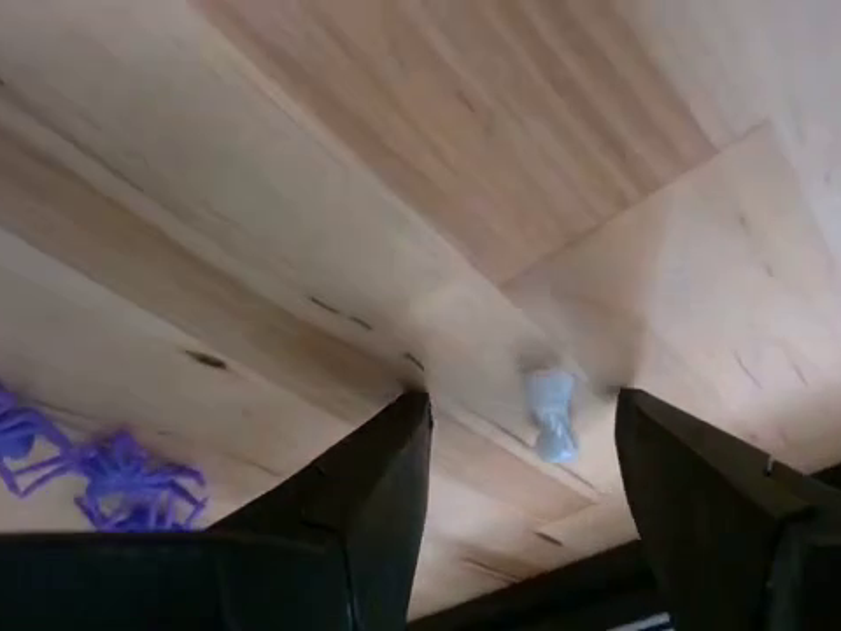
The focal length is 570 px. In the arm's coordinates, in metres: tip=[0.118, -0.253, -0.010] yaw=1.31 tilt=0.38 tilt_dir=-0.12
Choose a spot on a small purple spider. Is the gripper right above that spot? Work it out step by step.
Small purple spider: at (134, 482)
Going straight down, the gripper lands at: (528, 391)
Offset right in the image ≈ -0.084 m
Offset up in the image ≈ -0.020 m
Image right, in the arm's axes = (cos(yaw), sin(yaw)) = (cos(1.31), sin(1.31)) = (0.258, 0.966)
Image up, in the arm's axes = (-sin(yaw), cos(yaw)) = (-0.966, 0.258)
Move = offset right × image right + offset up × image up = -0.084 × (0.258, 0.966) + (-0.020) × (-0.966, 0.258) = (-0.002, -0.086) m
Target = tip + move = (0.118, -0.253) + (-0.002, -0.086) = (0.116, -0.339) m
Length of the move = √((-0.002)² + (-0.086)²) = 0.086 m
Lined up (within 0.02 m)? 0.086 ≥ 0.02, so no
